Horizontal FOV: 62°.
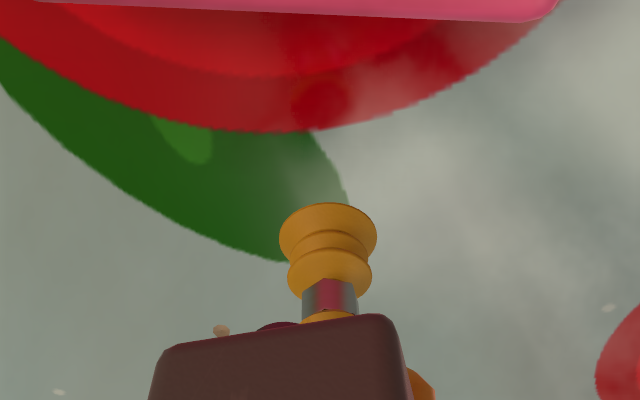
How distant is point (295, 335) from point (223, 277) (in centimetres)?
13.2

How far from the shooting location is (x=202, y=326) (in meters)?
0.212

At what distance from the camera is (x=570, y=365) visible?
236 millimetres

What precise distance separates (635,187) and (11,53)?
0.186 metres

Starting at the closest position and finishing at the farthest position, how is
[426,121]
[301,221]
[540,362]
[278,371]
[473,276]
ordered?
[278,371]
[301,221]
[426,121]
[473,276]
[540,362]

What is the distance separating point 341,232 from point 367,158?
4.2cm

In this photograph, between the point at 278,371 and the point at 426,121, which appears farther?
the point at 426,121

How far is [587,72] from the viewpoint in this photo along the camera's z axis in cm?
14.2

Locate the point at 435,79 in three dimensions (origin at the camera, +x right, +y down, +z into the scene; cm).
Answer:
(3.1, -3.2, 14.3)

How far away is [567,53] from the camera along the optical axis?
139 mm

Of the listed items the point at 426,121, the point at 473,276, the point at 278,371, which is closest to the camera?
the point at 278,371

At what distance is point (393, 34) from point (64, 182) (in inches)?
4.25

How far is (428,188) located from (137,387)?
16.4 cm

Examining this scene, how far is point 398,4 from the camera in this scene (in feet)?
0.329

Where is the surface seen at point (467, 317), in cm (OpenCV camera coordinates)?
(5.9, 4.7, 21.2)

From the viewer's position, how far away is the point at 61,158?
0.517 ft

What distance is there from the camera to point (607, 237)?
18.4 cm

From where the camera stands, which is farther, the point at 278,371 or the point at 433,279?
the point at 433,279

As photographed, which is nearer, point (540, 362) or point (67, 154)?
point (67, 154)

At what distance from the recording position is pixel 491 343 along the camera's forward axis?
224 millimetres

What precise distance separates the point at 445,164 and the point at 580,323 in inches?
4.18

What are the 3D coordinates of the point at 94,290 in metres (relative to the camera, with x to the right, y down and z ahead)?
(-0.084, 0.034, 0.197)

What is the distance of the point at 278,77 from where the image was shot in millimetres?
142
